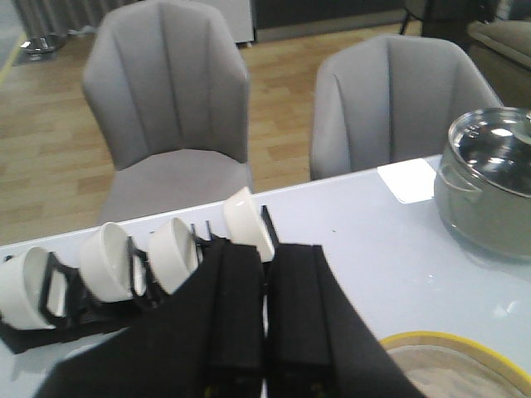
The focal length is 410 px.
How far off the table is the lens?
The camera is at 53.8 centimeters.
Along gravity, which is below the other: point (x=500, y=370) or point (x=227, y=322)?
It's point (x=500, y=370).
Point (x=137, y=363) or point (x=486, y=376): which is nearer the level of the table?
Point (x=486, y=376) is lower.
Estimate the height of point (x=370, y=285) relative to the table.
It's 0.0 centimeters up.
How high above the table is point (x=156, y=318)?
It's 46.8 centimeters up.
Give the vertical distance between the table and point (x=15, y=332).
Its height is 3.6 centimeters.
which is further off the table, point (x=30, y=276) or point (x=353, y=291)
Point (x=30, y=276) is higher.
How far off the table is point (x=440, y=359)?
Its height is 9.6 centimeters.
